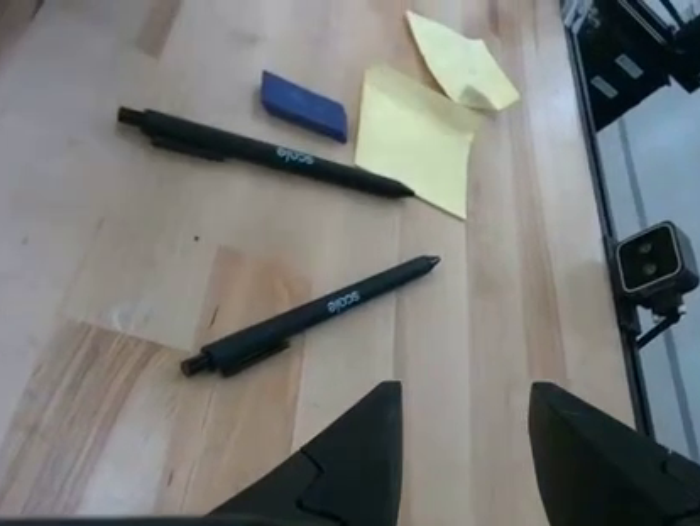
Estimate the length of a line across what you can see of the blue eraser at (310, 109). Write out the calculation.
Real span ≈ 4.6 cm
Endpoints: (261, 90), (347, 124)
Span in the image = √((347 - 261)² + (124 - 90)²) = 92 px
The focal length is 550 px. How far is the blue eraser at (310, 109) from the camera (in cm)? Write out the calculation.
Distance from the camera = focal length · real span / span in the image = 550 · 4.6 / 92 = 27.5 cm
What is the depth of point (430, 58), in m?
0.37
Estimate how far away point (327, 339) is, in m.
0.23
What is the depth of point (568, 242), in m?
0.39
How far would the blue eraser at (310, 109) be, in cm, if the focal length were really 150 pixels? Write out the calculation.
Distance from the camera = focal length · real span / span in the image = 150 · 4.6 / 92 = 7.5 cm
